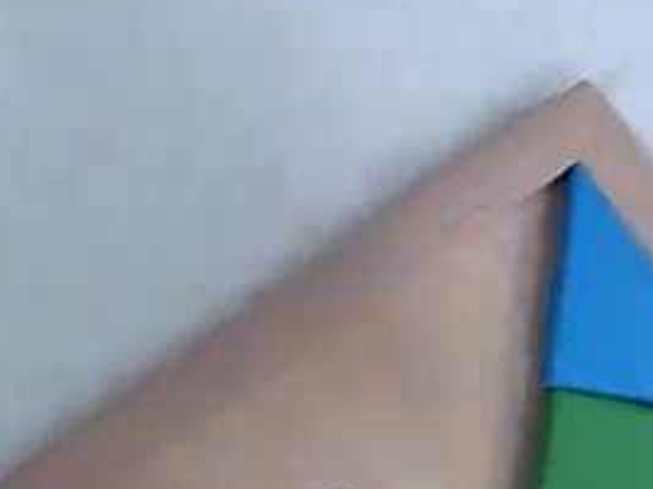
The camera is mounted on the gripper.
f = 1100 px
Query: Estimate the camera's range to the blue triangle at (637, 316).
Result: about 15 centimetres
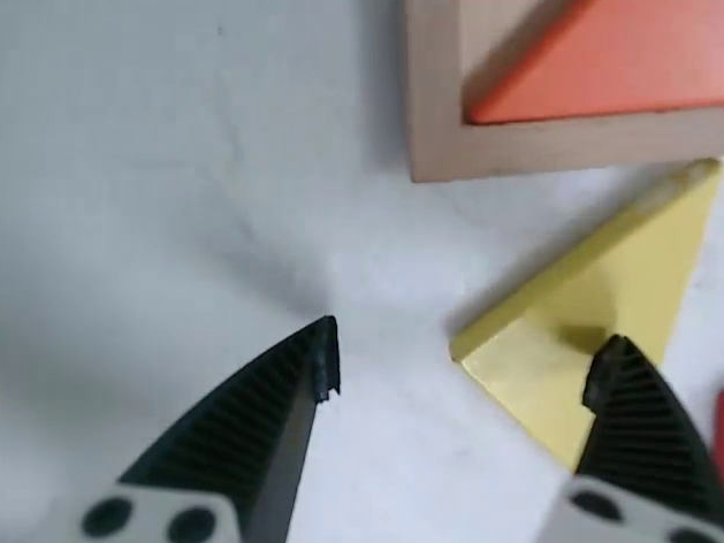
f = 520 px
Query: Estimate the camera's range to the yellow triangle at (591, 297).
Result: about 11 centimetres
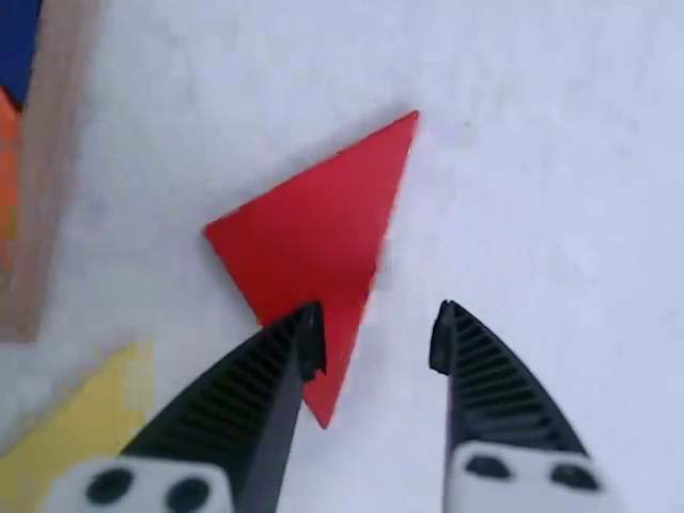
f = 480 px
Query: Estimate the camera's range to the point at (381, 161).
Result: about 13 centimetres
